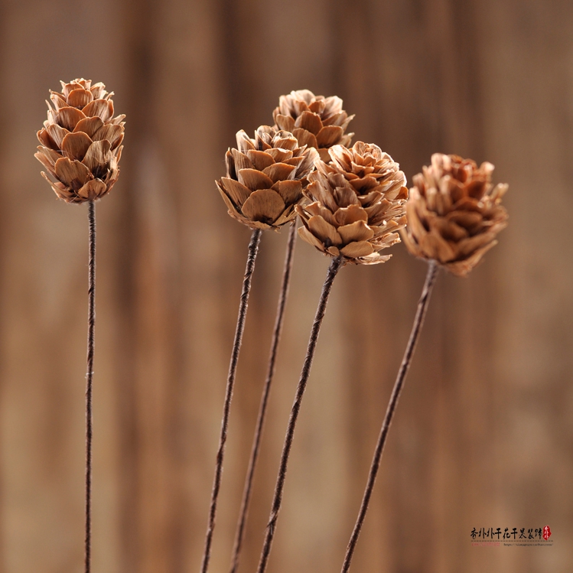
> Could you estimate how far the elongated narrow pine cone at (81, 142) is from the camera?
0.195 m
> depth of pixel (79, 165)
0.193 m
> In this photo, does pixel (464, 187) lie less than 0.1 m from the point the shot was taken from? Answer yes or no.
no
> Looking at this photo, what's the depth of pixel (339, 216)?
0.182 m
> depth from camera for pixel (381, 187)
0.187 m
